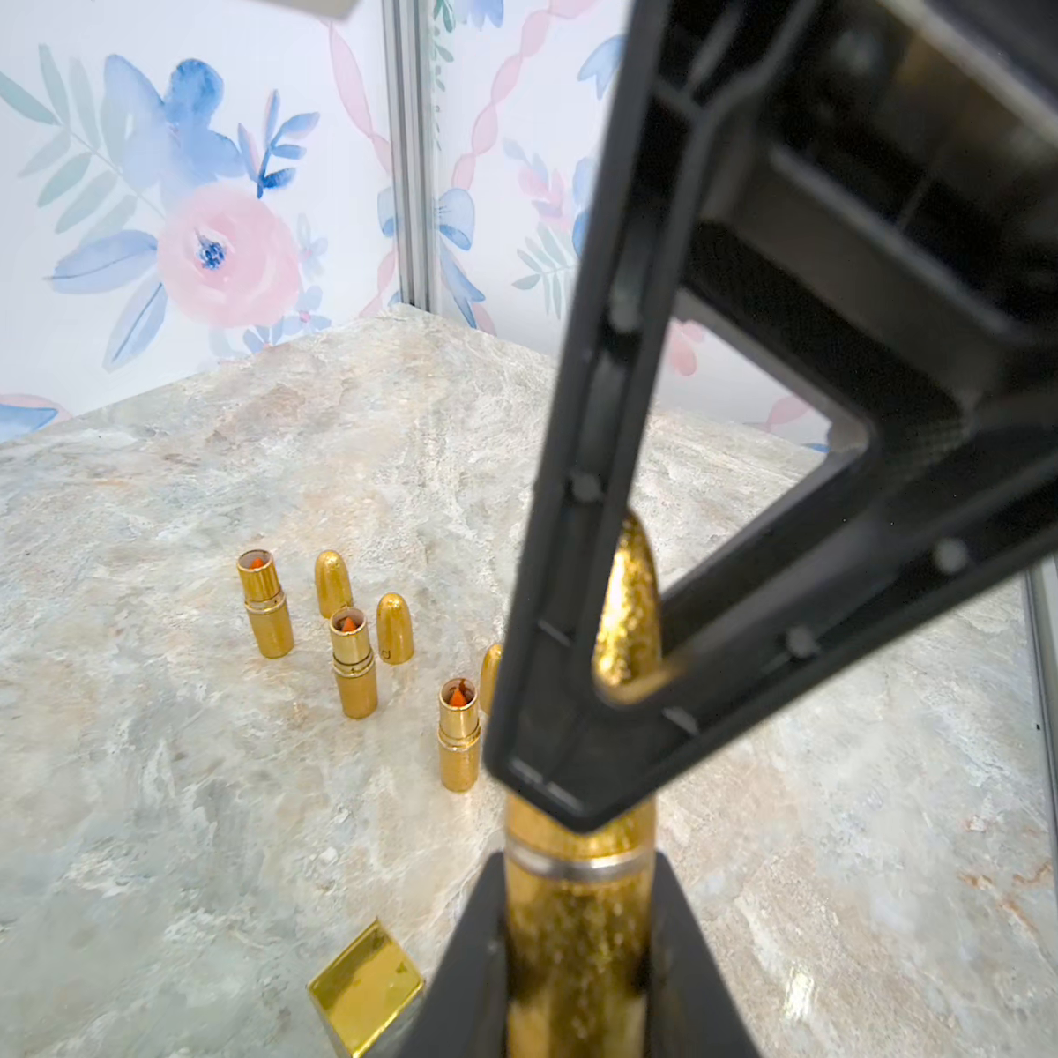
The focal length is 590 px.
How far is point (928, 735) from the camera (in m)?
0.34
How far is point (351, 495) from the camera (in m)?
0.44
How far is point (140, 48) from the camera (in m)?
0.45
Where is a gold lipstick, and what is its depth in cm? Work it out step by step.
Location: (263, 592)
Endpoints: (251, 550), (281, 656)
Size in the image = √((281 - 251)² + (656 - 550)²) = 110 px
Actual size ≈ 6.0 cm
Depth = focal length · actual size / size in the image = 590 · 6.0 / 110 = 32.2 cm
